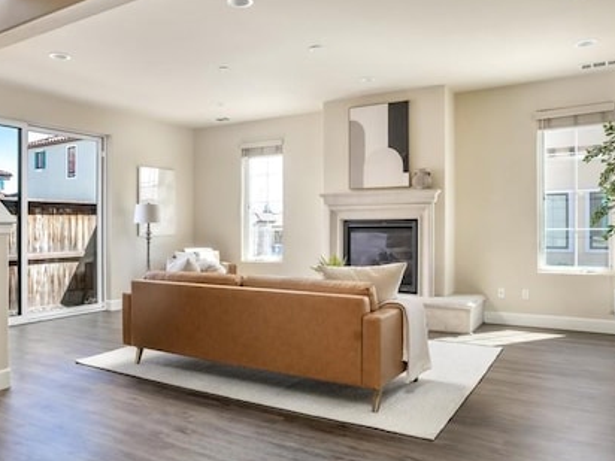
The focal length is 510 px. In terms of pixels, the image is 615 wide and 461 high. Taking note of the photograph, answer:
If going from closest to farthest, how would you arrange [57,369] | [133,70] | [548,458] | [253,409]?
[548,458] → [253,409] → [57,369] → [133,70]

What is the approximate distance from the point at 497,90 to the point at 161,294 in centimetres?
467

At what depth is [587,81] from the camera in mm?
5851

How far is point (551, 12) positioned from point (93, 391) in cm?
441

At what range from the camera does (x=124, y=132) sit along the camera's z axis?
714 cm

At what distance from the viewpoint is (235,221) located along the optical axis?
803 centimetres

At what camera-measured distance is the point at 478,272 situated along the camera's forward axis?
6.42m

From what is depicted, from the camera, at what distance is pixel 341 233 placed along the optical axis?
6.67 metres

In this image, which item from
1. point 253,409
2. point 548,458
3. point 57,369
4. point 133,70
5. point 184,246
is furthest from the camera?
point 184,246

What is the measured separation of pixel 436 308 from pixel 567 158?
89.4 inches

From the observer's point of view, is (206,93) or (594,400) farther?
(206,93)

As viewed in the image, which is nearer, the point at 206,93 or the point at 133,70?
the point at 133,70

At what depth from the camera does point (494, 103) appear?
633 centimetres

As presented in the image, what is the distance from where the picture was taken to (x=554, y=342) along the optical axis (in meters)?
5.22

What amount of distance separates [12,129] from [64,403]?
4.01 metres

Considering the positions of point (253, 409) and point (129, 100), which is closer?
point (253, 409)

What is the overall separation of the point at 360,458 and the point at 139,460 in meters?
1.08

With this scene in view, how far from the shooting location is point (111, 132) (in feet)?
22.7

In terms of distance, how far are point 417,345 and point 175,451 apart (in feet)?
5.93

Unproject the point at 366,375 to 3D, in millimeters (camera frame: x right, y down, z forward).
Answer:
(355, 890, 3164)

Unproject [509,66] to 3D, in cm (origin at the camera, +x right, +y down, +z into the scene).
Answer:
(207, -169, 548)

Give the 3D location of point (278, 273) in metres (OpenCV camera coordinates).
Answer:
(-0.45, 0.66, 7.69)

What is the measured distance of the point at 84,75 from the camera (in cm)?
538
